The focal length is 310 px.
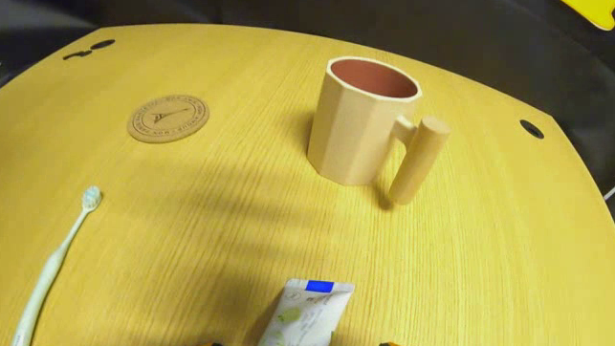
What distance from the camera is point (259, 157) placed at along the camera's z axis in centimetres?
28.1

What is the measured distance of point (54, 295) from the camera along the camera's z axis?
0.15m

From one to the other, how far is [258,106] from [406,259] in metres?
0.24

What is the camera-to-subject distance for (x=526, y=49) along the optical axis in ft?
1.44

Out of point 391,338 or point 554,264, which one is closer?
point 391,338

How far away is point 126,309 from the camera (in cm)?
15.8

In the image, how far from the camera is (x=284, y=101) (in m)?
0.36

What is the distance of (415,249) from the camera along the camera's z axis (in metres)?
0.23

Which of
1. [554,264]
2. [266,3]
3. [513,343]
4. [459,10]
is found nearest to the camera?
[513,343]

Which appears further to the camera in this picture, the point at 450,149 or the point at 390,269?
the point at 450,149

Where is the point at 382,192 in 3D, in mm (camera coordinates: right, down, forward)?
(67, 19, 268)

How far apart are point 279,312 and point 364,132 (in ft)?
0.51

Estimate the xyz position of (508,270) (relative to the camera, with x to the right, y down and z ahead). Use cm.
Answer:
(18.4, 9.2, 22.2)

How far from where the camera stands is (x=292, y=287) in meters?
0.18

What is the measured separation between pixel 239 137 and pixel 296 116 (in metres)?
0.07

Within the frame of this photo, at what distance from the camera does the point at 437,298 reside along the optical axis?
7.67 inches

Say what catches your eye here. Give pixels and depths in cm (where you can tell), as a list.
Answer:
- light yellow wood-grain desktop (500,272): 21.8 cm
- slim white toothbrush (32,319)
- upright beige faceted cup (360,121): 22.2 cm
- round tan cork coaster (168,118): 31.0 cm

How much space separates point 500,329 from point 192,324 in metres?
0.23
